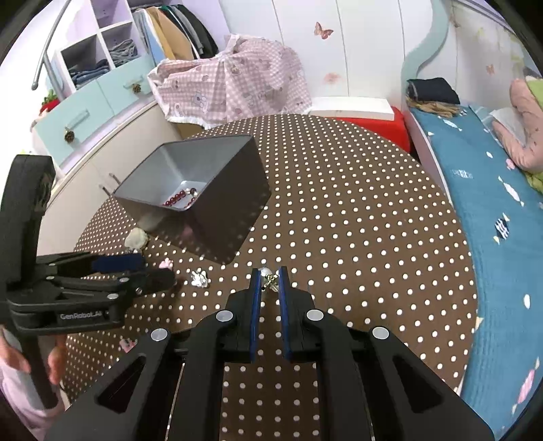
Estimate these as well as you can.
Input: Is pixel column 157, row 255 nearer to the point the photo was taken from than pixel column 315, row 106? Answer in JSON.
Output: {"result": true}
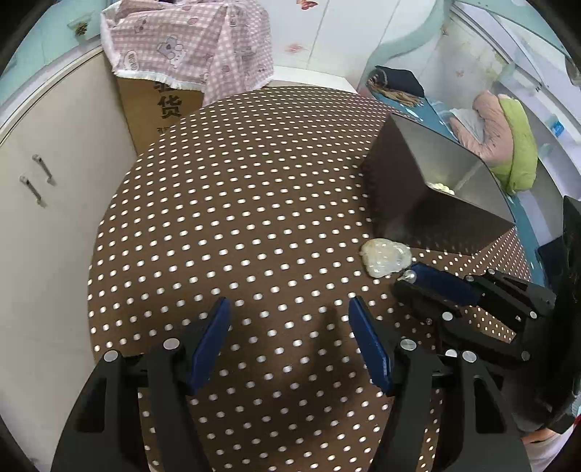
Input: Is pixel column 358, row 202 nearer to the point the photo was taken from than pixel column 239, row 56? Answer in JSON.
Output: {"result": true}
